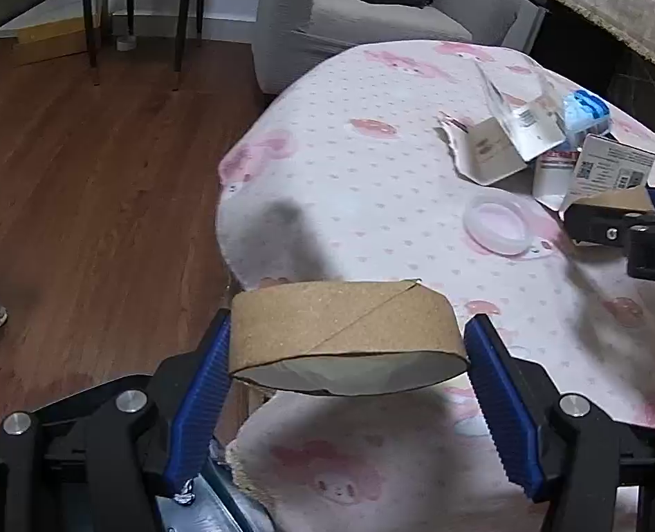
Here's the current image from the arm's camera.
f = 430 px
[INFO] the spot at [233, 349] z distance from camera: 4.2 inches
[INFO] real distance the spot at [468, 193] to the spot at [233, 349]: 6.7 inches
[INFO] the spot at [251, 26] z-depth: 58.4 inches
[INFO] the spot at [198, 527] camera depth: 19.5 inches
[INFO] camera range to the spot at [75, 354]: 25.1 inches
[INFO] depth reading for the spot at [200, 524]: 19.6 inches
[INFO] the spot at [468, 193] distance from viewpoint: 8.9 inches
[INFO] lens-to-spot at [281, 261] distance: 8.7 inches
